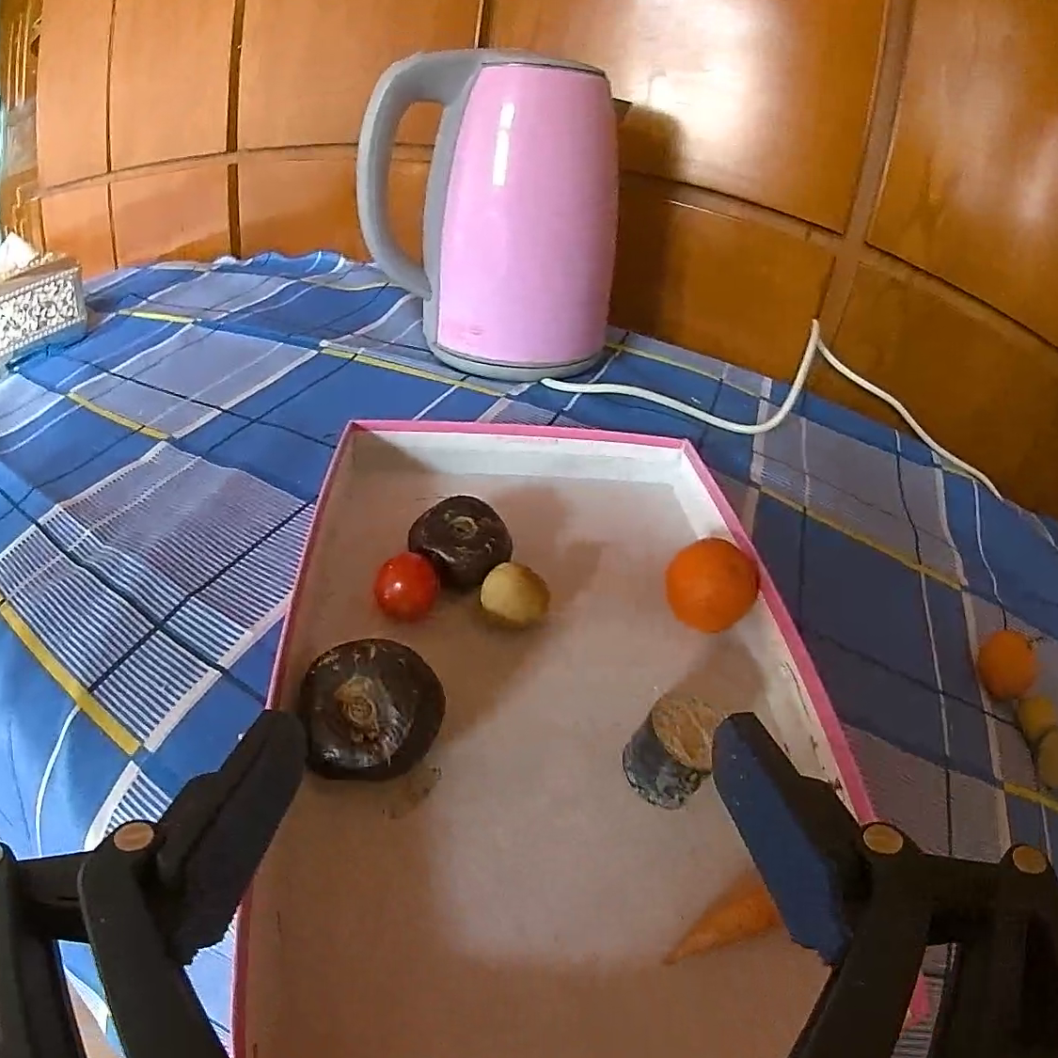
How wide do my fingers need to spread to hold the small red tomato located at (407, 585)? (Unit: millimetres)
26
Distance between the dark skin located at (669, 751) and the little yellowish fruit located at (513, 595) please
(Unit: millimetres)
84
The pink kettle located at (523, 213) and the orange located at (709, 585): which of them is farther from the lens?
pink kettle
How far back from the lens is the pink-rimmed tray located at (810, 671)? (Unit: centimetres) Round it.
19
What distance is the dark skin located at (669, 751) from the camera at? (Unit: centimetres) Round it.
17
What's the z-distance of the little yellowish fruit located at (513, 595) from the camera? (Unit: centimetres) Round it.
22
